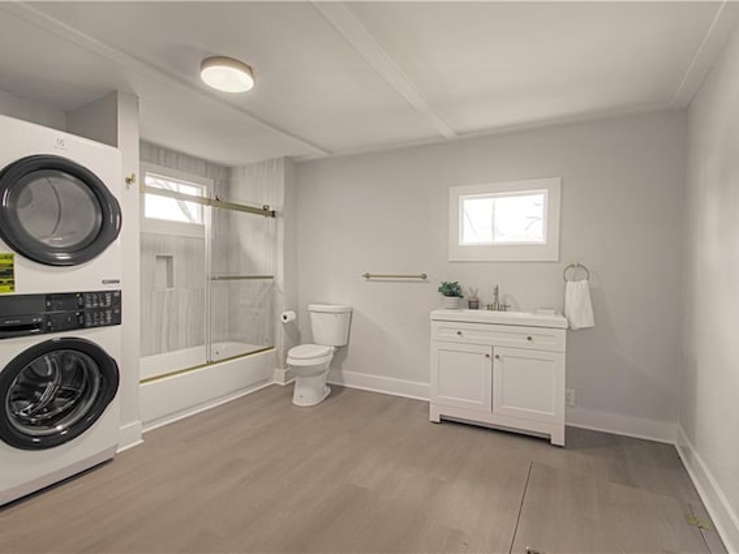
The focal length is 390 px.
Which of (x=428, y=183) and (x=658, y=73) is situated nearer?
(x=658, y=73)

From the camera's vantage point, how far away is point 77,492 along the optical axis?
200 centimetres

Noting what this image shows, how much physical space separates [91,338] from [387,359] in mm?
2438

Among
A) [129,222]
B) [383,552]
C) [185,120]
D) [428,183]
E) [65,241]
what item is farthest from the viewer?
[428,183]

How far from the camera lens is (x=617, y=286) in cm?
294

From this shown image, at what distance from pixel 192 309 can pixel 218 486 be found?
176cm

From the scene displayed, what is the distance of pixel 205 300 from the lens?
11.1 feet

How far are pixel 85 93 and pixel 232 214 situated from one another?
1.46 metres

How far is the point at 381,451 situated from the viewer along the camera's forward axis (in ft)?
8.39

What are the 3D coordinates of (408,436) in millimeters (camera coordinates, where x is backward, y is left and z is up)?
(-2812, -277, -1150)

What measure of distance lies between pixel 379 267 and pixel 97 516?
2740 millimetres

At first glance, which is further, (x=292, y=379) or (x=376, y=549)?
(x=292, y=379)

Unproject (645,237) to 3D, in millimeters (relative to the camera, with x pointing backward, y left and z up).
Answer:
(-2862, -1978, 281)

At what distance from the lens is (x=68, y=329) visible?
6.69 ft

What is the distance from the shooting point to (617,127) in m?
2.93

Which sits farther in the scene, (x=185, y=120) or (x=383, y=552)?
(x=185, y=120)

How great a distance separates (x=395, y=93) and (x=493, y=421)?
7.93 ft

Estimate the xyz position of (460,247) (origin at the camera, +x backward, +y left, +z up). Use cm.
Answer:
(-344, -80, 26)

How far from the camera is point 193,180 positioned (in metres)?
3.91

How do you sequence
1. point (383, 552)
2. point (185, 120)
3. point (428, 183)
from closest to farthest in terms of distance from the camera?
point (383, 552) → point (185, 120) → point (428, 183)

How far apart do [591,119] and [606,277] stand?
3.91 ft

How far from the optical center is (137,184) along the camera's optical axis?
2538mm

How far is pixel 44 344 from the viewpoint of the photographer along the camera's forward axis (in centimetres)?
194
